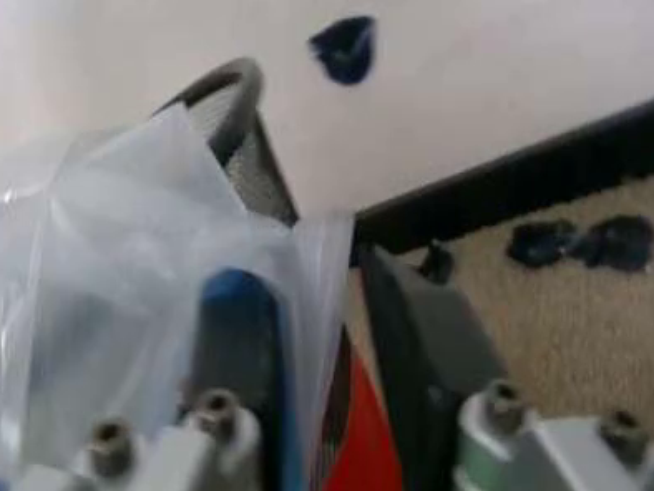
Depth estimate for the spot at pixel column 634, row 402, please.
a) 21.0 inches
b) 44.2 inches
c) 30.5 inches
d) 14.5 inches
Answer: d)
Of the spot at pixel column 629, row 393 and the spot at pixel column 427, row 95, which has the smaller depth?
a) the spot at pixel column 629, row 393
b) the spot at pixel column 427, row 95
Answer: a)
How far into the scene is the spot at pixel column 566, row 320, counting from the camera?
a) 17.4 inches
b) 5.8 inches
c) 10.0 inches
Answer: a)
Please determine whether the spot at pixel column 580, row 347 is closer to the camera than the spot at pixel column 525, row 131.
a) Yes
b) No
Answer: a)
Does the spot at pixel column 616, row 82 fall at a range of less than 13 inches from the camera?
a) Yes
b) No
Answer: b)
